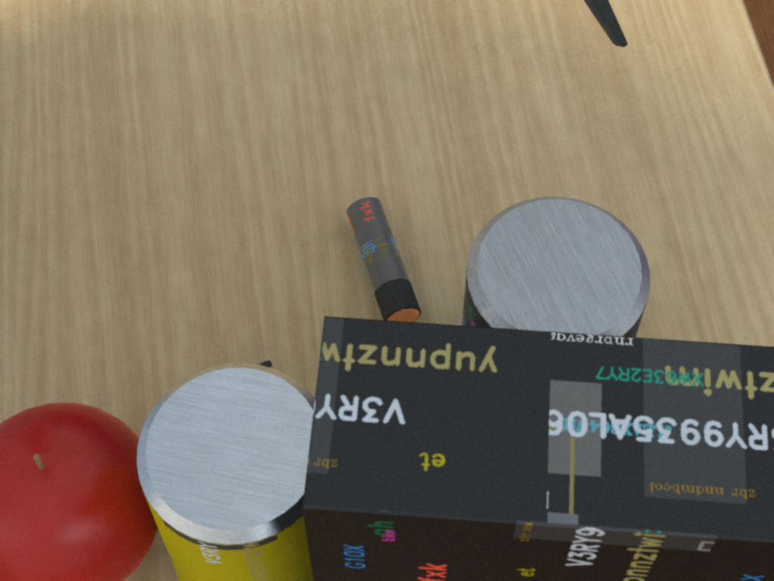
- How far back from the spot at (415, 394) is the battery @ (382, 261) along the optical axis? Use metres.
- The gap is 0.249 m.
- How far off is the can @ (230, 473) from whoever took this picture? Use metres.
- About 0.536 m.
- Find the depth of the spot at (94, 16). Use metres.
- Looks like 0.786 m.
